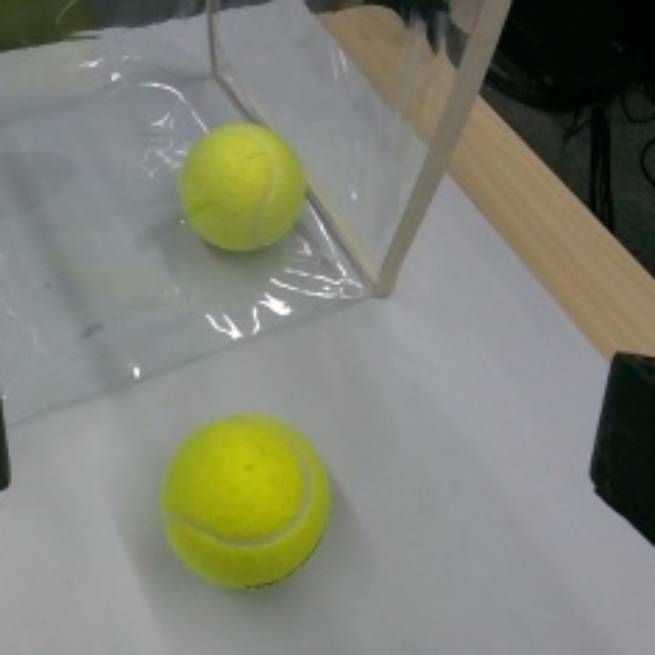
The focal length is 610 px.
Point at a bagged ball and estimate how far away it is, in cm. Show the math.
Pixel: (243, 188)
Endpoints: (196, 143), (285, 232)
Size in pixels = sqrt((285 - 196)^2 + (232 - 143)^2) = 126 px
Real size ≈ 6.3 cm
Depth = focal length * real size / size in pixels = 610 * 6.3 / 126 = 30.5 cm
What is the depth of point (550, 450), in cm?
30.2
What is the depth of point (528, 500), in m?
0.29
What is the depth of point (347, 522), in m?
0.27
